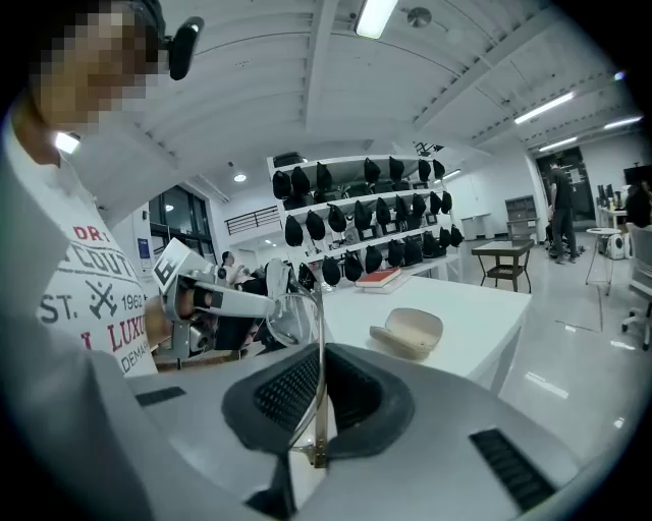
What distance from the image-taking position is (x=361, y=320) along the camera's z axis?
1.794ft

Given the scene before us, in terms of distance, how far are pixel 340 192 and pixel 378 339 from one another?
1.478 metres

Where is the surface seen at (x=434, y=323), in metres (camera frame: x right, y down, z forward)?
(0.263, 0.145, 0.318)

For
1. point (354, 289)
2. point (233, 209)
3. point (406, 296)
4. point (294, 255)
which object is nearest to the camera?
point (406, 296)

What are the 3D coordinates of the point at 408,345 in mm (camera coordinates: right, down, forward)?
(166, 167, 273)

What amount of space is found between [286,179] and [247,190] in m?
6.692

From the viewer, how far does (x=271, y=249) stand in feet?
23.108

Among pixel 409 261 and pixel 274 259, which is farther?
pixel 274 259

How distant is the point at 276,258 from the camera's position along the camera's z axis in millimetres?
1760

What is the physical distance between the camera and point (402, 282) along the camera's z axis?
783 millimetres

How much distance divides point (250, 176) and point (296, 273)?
6127mm

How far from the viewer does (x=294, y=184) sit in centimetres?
121.2

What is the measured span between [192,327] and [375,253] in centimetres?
130.2

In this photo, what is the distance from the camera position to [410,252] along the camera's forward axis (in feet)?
4.592

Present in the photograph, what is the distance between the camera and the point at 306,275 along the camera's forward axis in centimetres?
125.4

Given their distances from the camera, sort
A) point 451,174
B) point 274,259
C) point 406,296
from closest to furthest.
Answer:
1. point 406,296
2. point 274,259
3. point 451,174

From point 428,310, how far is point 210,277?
1.979 feet

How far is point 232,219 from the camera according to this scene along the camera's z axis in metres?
6.394

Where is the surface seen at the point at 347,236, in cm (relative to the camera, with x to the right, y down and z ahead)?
(22.3, -29.0, 160.4)

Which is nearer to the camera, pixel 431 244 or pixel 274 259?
pixel 431 244

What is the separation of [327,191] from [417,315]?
4.633 feet

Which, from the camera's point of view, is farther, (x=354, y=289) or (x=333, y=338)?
(x=354, y=289)

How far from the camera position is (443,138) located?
216.7cm
